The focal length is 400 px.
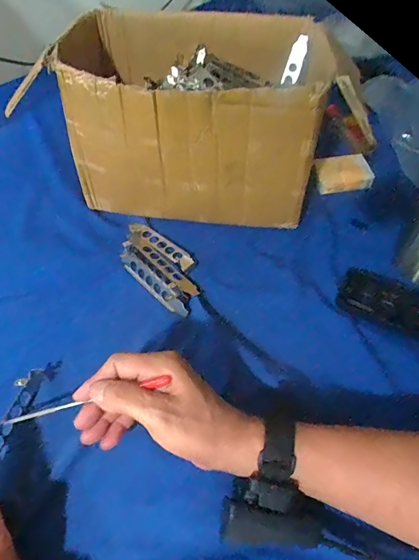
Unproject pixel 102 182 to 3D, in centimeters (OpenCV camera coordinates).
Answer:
(-13.6, -12.4, 51.3)

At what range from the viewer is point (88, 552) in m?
0.32

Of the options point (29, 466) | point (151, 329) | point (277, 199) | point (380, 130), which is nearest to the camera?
point (29, 466)

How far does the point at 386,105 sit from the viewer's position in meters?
0.67

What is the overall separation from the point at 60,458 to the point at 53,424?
0.03m

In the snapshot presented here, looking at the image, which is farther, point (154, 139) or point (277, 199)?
point (277, 199)

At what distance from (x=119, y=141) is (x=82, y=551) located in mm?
387

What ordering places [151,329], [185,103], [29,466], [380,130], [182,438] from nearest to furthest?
[182,438] → [29,466] → [185,103] → [151,329] → [380,130]

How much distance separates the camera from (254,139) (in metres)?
0.43

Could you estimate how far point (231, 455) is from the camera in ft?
1.01

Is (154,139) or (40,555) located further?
(154,139)

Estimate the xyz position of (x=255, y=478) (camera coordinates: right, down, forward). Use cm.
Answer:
(3.4, 14.7, 30.3)

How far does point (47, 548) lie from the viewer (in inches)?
12.43

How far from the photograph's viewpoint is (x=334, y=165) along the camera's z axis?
0.60m

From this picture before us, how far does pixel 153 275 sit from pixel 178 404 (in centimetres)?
21.4

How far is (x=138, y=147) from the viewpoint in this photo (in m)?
0.45

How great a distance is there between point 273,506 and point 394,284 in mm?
274

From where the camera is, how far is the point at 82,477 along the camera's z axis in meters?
0.35

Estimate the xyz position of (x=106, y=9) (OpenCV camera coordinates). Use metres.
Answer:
(-0.134, -0.352, 0.522)

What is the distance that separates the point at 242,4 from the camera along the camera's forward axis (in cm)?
100.1

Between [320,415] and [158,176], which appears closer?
[320,415]

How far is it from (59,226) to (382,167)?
54.2 centimetres

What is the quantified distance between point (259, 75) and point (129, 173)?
233mm
